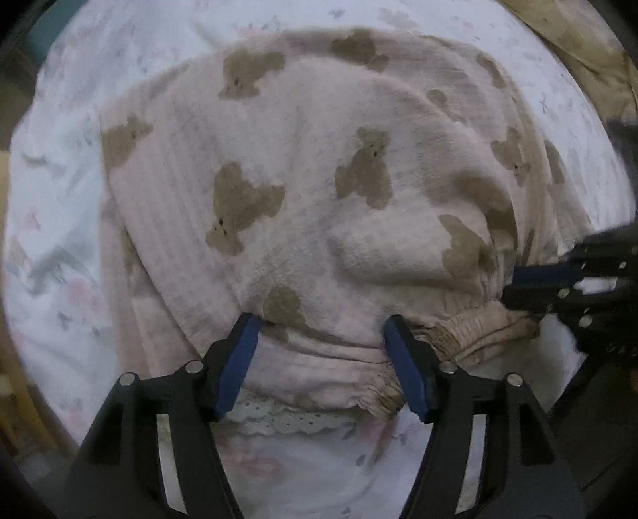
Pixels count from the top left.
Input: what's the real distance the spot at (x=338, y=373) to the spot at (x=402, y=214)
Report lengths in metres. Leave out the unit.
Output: 0.080
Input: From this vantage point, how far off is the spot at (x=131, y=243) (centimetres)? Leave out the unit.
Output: 10.8
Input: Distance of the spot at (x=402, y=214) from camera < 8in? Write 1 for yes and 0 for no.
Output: 1
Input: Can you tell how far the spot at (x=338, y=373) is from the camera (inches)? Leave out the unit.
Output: 4.2
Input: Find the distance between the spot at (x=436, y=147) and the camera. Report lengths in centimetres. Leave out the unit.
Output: 10.5
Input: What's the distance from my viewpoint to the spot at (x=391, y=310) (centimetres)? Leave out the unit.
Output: 11.3
